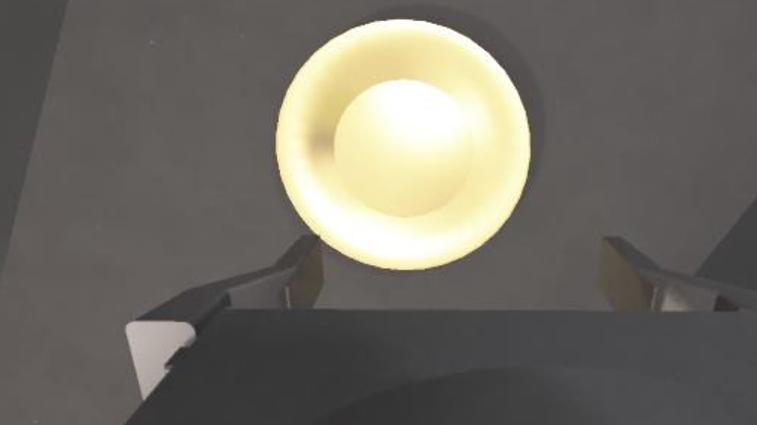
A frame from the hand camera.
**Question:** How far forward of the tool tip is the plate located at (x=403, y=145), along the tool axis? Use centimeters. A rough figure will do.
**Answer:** 27

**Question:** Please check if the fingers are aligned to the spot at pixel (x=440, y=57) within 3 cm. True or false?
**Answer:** False.

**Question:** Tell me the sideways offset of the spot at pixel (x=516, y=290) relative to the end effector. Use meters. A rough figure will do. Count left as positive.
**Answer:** -0.08

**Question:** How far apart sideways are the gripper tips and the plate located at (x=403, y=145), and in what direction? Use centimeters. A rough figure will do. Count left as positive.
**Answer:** +3

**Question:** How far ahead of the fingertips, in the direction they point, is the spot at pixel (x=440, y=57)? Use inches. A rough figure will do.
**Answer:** 10

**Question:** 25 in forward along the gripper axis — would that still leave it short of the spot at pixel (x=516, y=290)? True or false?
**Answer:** False.

